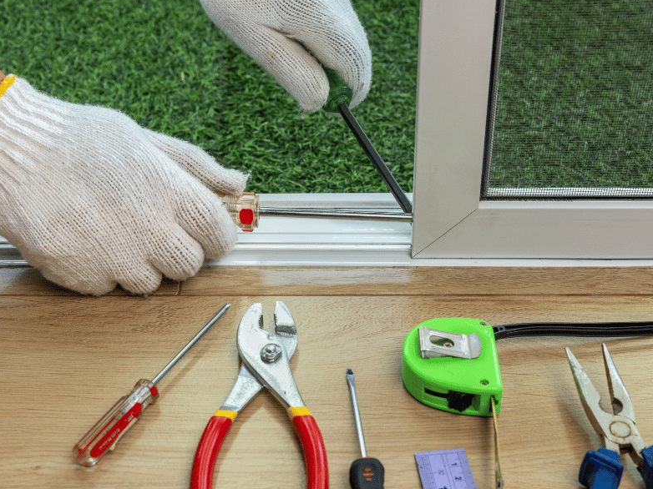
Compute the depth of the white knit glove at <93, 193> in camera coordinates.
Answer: 53.0 cm
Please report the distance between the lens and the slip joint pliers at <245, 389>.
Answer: 48.7 cm
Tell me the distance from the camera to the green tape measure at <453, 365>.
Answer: 48.6 cm
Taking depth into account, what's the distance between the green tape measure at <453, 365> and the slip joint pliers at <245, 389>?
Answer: 11.3 cm
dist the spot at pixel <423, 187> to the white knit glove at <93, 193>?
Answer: 19.8 cm
